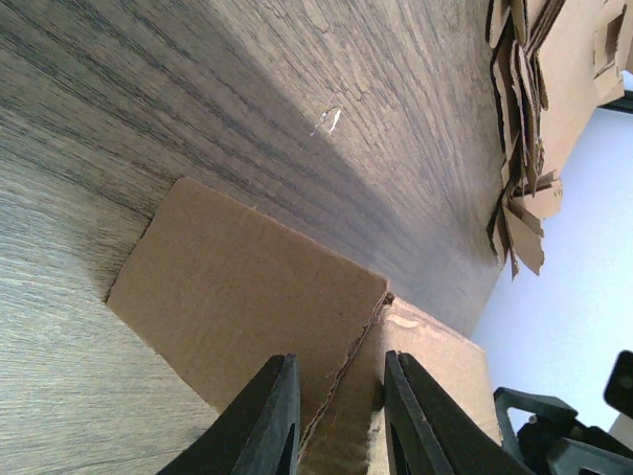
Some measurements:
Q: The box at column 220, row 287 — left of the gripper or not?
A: yep
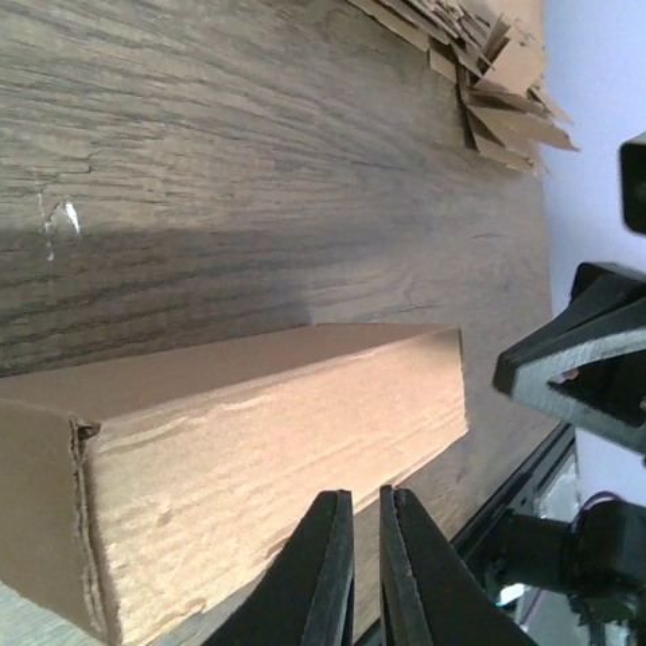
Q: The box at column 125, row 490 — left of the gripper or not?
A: yep
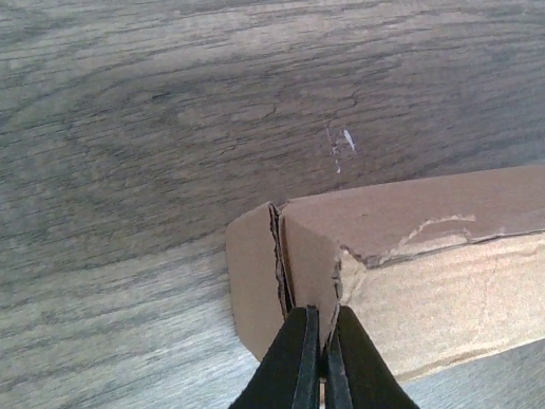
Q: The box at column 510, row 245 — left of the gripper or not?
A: nope
